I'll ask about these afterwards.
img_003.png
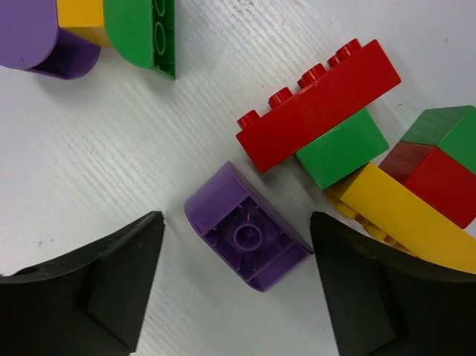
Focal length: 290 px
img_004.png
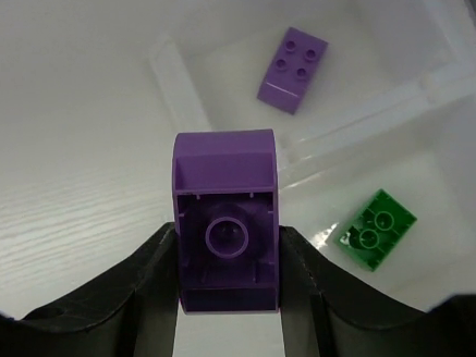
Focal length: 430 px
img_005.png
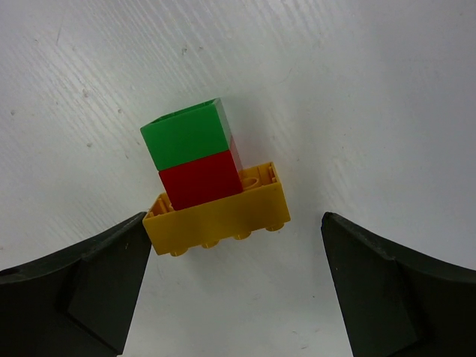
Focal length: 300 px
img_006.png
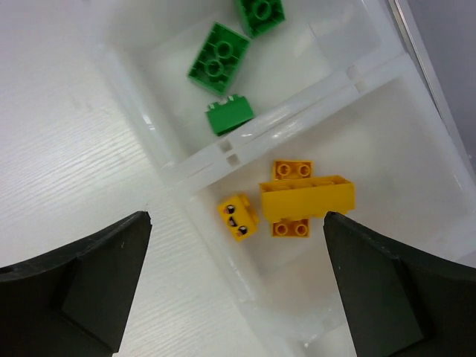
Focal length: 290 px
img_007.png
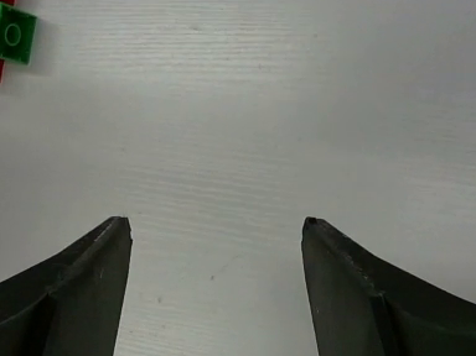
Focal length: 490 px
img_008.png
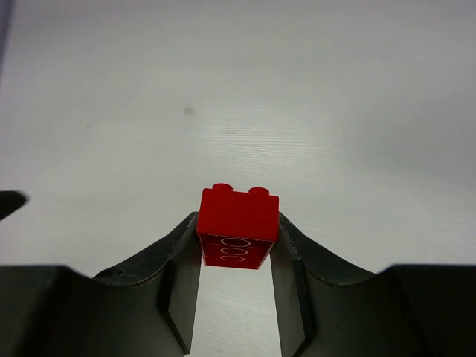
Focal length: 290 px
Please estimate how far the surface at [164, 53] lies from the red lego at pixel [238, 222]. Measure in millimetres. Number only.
396
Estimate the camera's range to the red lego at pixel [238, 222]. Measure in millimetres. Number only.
118
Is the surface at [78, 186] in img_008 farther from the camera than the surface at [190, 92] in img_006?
Yes
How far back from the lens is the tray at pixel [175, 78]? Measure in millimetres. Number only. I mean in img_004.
292
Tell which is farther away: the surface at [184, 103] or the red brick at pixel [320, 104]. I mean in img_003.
surface at [184, 103]
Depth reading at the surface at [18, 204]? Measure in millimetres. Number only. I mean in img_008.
232
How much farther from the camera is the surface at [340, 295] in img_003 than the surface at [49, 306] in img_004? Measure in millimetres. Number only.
25
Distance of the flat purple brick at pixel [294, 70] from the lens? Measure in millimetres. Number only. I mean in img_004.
313
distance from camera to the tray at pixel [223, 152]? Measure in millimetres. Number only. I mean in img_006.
181
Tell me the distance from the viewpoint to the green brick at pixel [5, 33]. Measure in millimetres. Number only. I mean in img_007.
273
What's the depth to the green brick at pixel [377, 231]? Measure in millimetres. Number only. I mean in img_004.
293
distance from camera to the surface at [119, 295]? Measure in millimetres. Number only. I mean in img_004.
85
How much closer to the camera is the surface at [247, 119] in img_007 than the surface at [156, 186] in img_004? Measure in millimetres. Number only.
55
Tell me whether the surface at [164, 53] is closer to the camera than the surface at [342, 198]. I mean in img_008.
No
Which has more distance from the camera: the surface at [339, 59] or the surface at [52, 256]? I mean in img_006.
surface at [339, 59]
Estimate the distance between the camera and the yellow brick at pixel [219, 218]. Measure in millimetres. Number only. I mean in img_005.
122
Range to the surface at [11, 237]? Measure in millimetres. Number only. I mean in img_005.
167
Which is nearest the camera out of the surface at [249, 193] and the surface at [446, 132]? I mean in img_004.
surface at [249, 193]
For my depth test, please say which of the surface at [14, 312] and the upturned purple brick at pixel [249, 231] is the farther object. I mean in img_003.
upturned purple brick at pixel [249, 231]
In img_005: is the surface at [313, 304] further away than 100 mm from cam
Yes
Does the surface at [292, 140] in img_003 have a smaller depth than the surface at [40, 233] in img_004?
Yes
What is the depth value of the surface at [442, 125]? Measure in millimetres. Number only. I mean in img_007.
242
